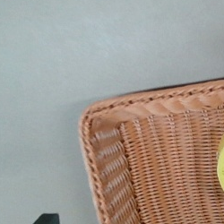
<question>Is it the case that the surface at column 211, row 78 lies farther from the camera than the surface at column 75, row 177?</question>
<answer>no</answer>
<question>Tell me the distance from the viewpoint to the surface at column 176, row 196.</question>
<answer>19.0 inches</answer>
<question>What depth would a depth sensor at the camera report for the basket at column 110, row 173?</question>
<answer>18.3 inches</answer>
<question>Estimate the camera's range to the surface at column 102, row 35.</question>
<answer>18.5 inches</answer>
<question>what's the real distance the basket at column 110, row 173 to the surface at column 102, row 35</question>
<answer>7.2 inches</answer>
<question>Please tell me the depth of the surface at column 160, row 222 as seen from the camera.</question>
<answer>19.6 inches</answer>
